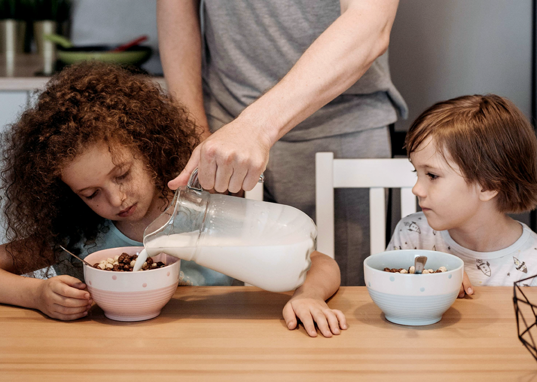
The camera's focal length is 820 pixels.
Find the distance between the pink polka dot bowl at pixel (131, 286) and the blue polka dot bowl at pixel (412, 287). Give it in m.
0.42 m
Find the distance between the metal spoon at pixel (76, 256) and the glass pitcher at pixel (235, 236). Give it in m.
0.26 m
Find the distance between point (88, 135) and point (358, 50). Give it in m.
0.49 m
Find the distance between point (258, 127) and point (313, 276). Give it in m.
0.27 m
